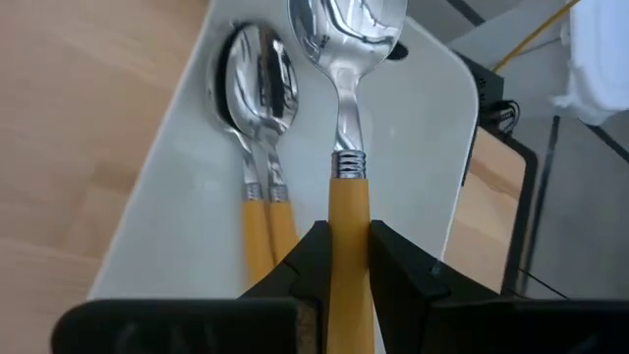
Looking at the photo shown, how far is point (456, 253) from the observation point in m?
0.271

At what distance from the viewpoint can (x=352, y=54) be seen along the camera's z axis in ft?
0.358

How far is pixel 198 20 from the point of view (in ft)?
0.594

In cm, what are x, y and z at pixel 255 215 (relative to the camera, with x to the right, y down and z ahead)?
(-3.3, 2.0, 17.2)

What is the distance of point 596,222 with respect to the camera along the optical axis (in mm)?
2101

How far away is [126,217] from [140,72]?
7.7 centimetres

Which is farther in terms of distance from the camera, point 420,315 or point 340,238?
point 340,238

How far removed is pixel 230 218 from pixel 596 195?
2.716 m

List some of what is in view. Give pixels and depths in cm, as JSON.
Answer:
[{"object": "white tray", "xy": [423, 117], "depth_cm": 18.9}, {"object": "orange-handled silver spoon", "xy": [346, 117], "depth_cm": 10.9}]

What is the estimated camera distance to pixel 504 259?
0.997 feet

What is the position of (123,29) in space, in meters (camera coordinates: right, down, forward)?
(-0.101, -0.078, 0.164)

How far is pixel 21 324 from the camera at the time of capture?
145 millimetres

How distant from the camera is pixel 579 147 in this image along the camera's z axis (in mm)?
2018

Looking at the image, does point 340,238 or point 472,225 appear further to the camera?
point 472,225

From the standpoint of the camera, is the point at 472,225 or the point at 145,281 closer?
the point at 145,281

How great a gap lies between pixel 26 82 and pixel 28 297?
10.0cm

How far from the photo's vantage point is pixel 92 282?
0.157m

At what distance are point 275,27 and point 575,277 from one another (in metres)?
2.513
